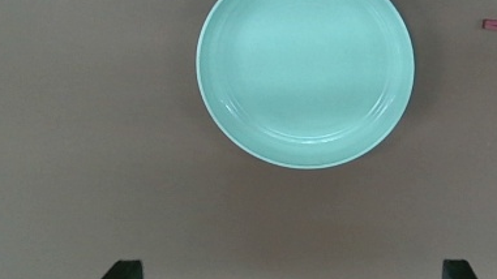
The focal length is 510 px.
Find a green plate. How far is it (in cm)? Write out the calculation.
Position in the image: (305, 60)
Endpoints: (197, 64), (414, 64)
Apparent size = 414 - 197 = 217 px
Real size ≈ 19.5 cm
Depth = focal length × real size / apparent size = 510 × 19.5 / 217 = 45.8 cm
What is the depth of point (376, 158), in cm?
51.2
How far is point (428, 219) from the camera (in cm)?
53.4
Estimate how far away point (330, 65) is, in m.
0.477
